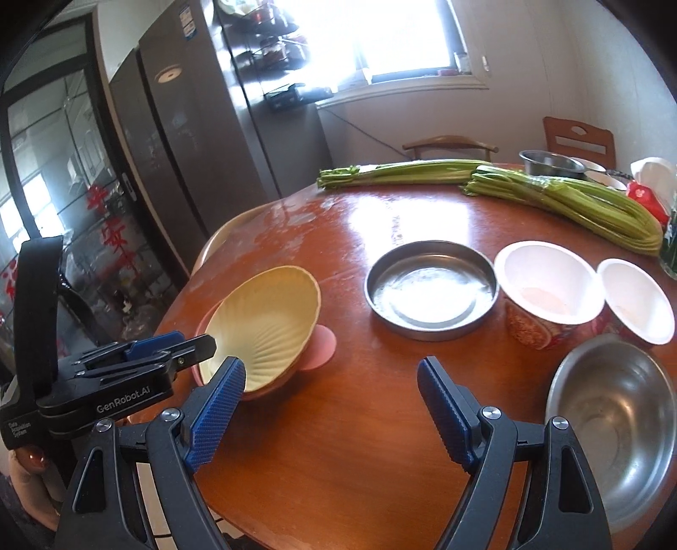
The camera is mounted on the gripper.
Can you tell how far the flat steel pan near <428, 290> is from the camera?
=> 0.263 meters
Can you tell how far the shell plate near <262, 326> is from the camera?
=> 0.261 meters
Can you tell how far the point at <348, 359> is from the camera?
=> 0.225 meters
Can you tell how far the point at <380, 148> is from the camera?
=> 1.249 meters
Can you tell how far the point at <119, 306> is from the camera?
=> 1.094 meters
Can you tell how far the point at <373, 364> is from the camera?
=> 0.213 meters
